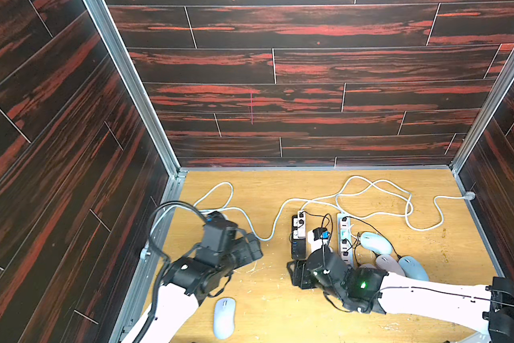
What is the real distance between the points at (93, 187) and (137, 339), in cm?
53.1
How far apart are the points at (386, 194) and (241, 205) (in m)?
0.561
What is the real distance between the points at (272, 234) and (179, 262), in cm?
49.4
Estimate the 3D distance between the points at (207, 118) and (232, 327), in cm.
70.5
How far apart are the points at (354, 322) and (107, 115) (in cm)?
92.5
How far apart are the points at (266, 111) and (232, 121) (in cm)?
13.5
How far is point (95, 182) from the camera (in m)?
0.802
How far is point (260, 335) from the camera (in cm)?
82.7
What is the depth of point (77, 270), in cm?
73.4
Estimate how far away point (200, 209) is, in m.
1.096
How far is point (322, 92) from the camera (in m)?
0.977
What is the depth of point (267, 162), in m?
1.238
